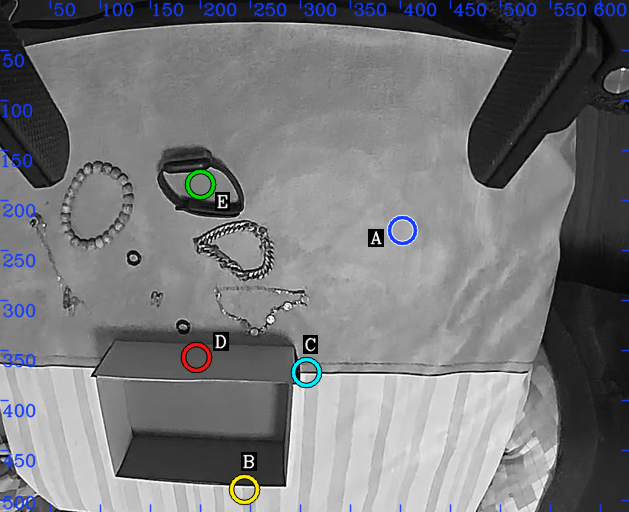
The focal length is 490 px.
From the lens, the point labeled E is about 39.8 cm away.
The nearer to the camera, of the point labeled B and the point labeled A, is the point labeled A.
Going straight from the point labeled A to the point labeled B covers 32.9 cm.
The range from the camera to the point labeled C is 45.6 cm.
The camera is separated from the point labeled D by 41.7 cm.
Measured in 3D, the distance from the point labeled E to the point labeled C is 20.1 cm.
